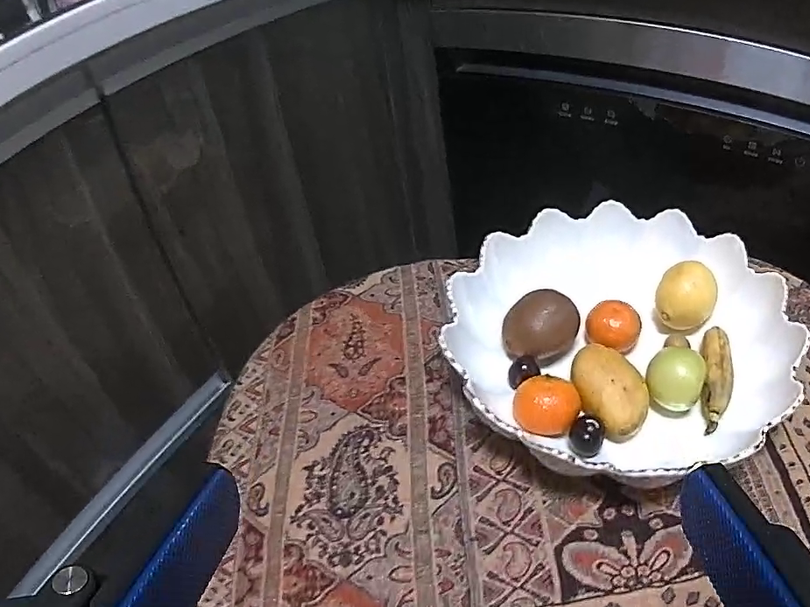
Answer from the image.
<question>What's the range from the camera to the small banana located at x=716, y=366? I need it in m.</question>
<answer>0.375 meters.</answer>
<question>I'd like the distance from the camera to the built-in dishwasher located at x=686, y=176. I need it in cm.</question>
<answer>55.4 centimeters.</answer>
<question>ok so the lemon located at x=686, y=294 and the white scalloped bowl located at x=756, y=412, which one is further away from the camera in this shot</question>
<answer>The lemon.</answer>
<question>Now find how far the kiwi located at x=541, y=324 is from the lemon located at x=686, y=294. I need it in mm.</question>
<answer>126 millimeters.</answer>
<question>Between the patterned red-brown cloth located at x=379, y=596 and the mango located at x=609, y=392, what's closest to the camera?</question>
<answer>The patterned red-brown cloth.</answer>
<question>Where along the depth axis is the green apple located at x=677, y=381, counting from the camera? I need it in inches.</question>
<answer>14.3 inches.</answer>
